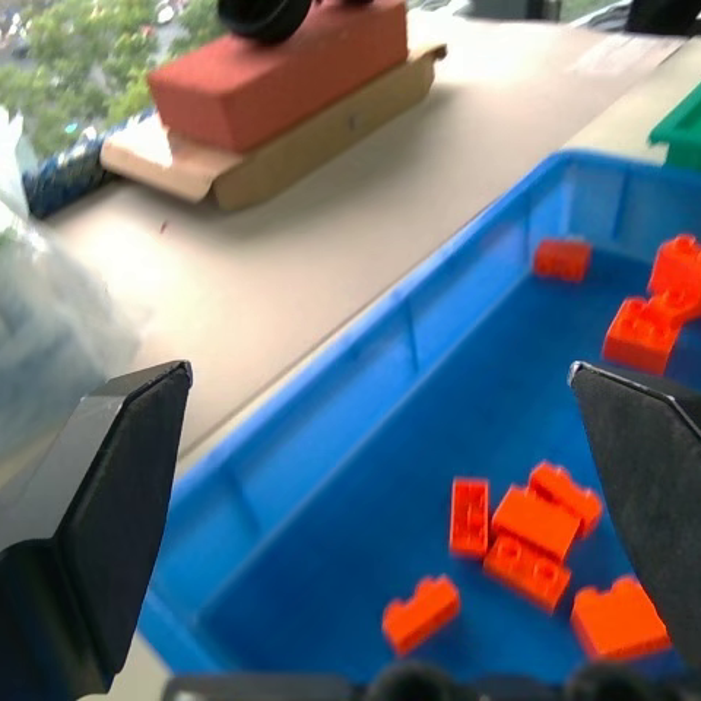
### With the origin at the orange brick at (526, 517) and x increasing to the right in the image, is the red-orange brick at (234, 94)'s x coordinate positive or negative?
negative

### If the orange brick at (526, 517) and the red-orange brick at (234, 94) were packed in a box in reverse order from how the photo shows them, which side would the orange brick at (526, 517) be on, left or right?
left

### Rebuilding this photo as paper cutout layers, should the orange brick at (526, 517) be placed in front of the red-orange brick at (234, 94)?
yes

